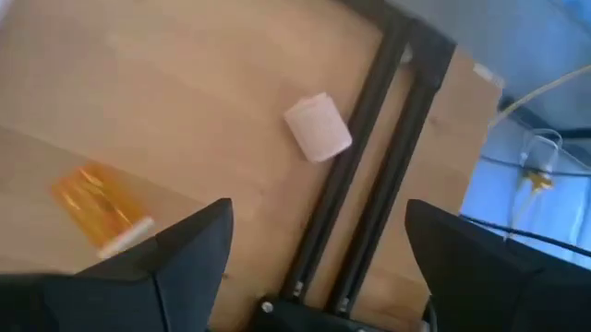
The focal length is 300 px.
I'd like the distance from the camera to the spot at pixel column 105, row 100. approx. 24.8 centimeters
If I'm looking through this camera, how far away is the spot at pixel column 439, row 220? approx. 8.7 centimeters
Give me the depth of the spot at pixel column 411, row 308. approx. 33.8 centimeters
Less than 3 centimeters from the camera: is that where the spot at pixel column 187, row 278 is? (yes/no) no
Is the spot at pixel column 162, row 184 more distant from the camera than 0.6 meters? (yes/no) no
